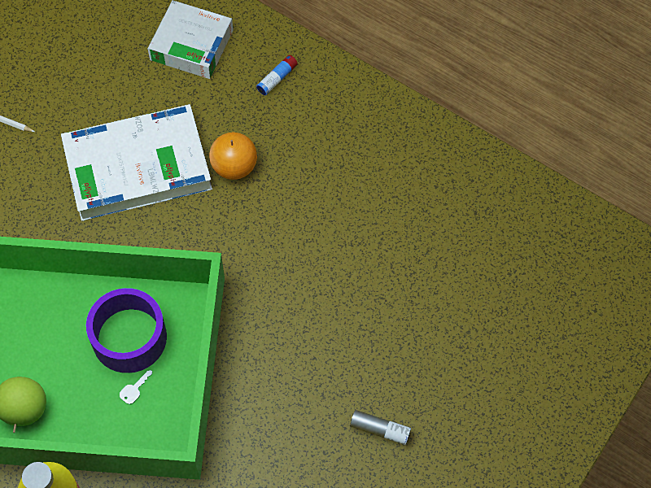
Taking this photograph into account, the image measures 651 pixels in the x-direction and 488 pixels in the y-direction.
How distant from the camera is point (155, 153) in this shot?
64.54 inches

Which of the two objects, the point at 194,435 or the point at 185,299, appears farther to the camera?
the point at 185,299

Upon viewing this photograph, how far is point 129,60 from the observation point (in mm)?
1734

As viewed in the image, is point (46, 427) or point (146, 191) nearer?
point (46, 427)

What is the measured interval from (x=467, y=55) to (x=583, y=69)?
0.249m

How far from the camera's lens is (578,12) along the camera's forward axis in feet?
9.035

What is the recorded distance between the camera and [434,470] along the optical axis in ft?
4.883

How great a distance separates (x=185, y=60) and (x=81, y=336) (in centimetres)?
40.6

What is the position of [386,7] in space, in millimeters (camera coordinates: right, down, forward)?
(132, -516, 2753)

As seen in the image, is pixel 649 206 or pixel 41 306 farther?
pixel 649 206

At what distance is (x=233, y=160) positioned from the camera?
5.279 feet

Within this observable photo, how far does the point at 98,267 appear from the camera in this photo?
5.138 feet

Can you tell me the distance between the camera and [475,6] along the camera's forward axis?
275.8 cm

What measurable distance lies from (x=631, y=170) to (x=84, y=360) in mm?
1423

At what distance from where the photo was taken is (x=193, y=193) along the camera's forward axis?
164.4cm

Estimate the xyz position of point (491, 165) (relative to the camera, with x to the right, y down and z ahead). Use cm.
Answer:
(21.9, -10.4, 167.0)

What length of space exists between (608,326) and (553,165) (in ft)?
3.460
